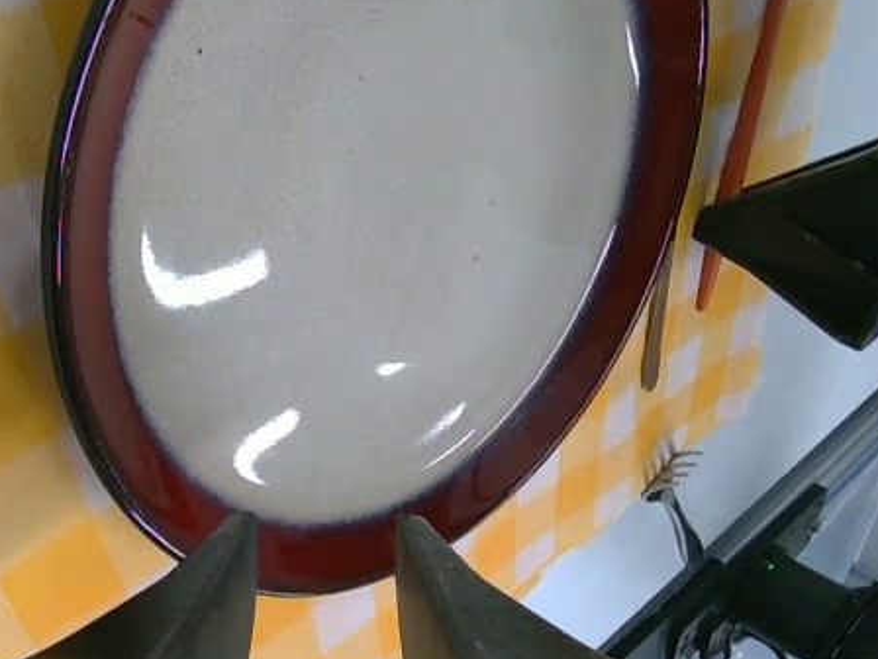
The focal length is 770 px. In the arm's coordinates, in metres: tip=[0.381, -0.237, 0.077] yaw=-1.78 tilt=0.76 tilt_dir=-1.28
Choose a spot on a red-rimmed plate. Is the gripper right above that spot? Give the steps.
Red-rimmed plate: pixel (363, 199)
Where the gripper would land: (194, 433)
Error right in the picture ≈ 0.049 m
Error up in the picture ≈ 0.046 m
Picture right, in the arm's axes = (cos(yaw), sin(yaw)) = (cos(-1.78), sin(-1.78)) = (-0.208, -0.978)
Picture up, in the arm's axes = (-sin(yaw), cos(yaw)) = (0.978, -0.208)
Move = error right × picture right + error up × picture up = 0.049 × (-0.208, -0.978) + 0.046 × (0.978, -0.208) = (0.035, -0.057) m
Target = tip + move = (0.381, -0.237) + (0.035, -0.057) = (0.416, -0.294) m
Distance to move = √(0.035² + (-0.057)²) = 0.067 m
Lined up (within 0.02 m)? 0.067 ≥ 0.02, so no
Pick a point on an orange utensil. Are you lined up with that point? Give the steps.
Orange utensil: pixel (773, 18)
Where the gripper would land: (194, 433)
Error right in the picture ≈ 0.237 m
Error up in the picture ≈ 0.080 m
Picture right, in the arm's axes = (cos(yaw), sin(yaw)) = (cos(-1.78), sin(-1.78)) = (-0.208, -0.978)
Picture up, in the arm's axes = (-sin(yaw), cos(yaw)) = (0.978, -0.208)
Move = error right × picture right + error up × picture up = 0.237 × (-0.208, -0.978) + 0.080 × (0.978, -0.208) = (0.029, -0.248) m
Target = tip + move = (0.381, -0.237) + (0.029, -0.248) = (0.410, -0.485) m
Distance to move = √(0.029² + (-0.248)²) = 0.250 m
Lined up (within 0.02 m)? 0.250 ≥ 0.02, so no
